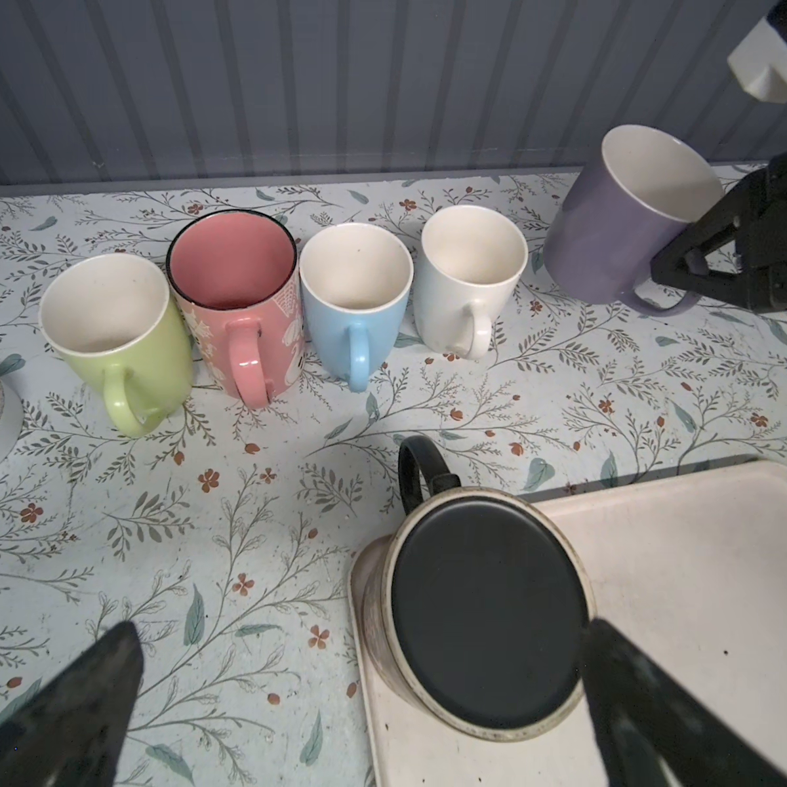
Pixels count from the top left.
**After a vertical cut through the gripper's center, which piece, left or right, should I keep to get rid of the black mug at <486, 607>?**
left

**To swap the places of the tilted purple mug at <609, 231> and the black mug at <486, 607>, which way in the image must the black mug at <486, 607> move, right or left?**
right

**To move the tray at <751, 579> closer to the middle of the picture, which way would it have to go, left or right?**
left

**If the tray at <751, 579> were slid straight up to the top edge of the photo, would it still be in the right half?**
yes

